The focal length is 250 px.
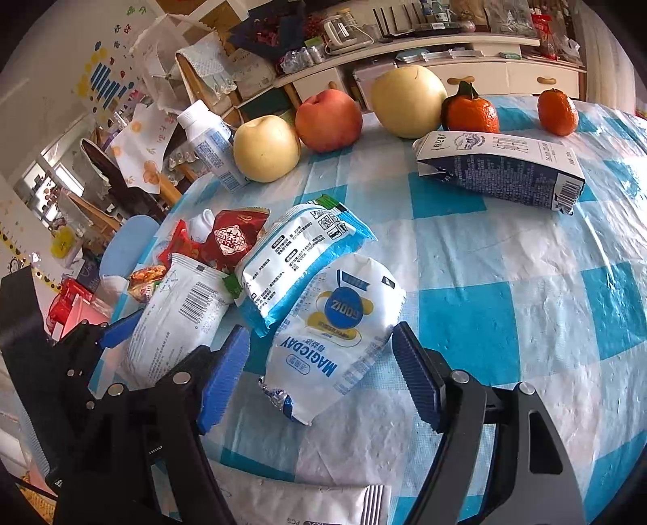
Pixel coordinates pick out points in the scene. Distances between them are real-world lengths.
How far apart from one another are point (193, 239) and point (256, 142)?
0.124 metres

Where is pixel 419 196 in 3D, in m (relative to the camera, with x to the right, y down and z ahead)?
(0.076, -0.052, 0.173)

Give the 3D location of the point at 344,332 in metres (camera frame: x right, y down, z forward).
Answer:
(0.012, 0.035, 0.121)

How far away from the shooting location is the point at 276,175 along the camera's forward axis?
266 millimetres

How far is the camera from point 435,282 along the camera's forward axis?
13.0cm

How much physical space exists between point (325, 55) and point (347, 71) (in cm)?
13.9

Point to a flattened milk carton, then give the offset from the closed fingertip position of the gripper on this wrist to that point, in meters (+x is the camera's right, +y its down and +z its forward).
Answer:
[502, 170], offset (0.120, -0.099, -0.006)

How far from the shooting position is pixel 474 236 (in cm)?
13.4

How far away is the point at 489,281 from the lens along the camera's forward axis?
0.115m

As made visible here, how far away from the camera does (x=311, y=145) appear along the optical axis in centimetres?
25.5

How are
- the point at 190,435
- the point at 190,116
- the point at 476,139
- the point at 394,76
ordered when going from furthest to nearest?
the point at 190,116
the point at 394,76
the point at 476,139
the point at 190,435

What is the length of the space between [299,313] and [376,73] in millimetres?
1208

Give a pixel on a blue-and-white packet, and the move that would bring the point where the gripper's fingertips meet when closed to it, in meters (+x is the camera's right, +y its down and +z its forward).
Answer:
(295, 263), offset (-0.016, -0.037, 0.020)

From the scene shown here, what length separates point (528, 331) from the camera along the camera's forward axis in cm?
8.9

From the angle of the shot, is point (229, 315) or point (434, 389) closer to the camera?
point (434, 389)

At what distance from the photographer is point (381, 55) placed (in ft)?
2.909

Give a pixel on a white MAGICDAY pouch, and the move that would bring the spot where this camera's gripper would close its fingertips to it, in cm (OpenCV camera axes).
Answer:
(340,331), offset (0.9, -0.2, -0.7)

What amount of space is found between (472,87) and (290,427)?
0.294 meters

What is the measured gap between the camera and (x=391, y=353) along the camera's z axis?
119mm

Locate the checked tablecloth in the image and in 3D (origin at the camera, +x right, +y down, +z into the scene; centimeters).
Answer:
(506, 283), at (10.3, 1.1, 10.9)

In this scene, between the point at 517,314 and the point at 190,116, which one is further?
the point at 190,116
